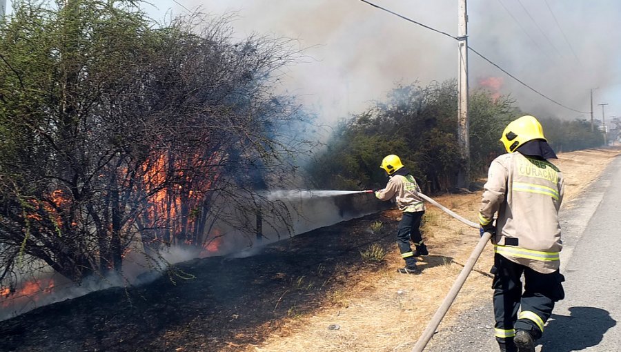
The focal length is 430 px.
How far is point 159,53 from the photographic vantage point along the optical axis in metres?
4.34

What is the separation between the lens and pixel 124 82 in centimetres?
383

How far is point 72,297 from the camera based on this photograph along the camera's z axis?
14.3 ft

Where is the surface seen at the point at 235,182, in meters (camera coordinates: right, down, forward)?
(-0.91, 0.08, 5.23)

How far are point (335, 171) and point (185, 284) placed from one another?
199 inches

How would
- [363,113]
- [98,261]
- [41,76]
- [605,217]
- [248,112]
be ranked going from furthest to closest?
[363,113] > [605,217] > [248,112] > [98,261] > [41,76]

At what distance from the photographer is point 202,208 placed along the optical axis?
216 inches

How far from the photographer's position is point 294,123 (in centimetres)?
652

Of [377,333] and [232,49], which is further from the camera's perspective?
[232,49]

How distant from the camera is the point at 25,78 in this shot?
11.2 feet

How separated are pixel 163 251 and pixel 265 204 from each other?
140 centimetres

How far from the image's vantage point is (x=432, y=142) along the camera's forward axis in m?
12.5

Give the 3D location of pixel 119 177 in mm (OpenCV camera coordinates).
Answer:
(-1798, 10, 4039)

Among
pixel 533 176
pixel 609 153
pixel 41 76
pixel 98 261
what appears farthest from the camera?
pixel 609 153

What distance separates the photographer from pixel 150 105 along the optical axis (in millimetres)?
4137

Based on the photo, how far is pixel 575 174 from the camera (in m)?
19.2

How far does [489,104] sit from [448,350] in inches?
532

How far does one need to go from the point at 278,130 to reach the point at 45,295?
3.33 m

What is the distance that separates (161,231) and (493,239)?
345 cm

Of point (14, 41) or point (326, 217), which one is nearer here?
point (14, 41)

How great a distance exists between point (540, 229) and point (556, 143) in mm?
40048

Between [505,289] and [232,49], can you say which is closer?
[505,289]

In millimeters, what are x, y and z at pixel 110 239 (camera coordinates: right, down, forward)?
(-1872, 592, 4016)
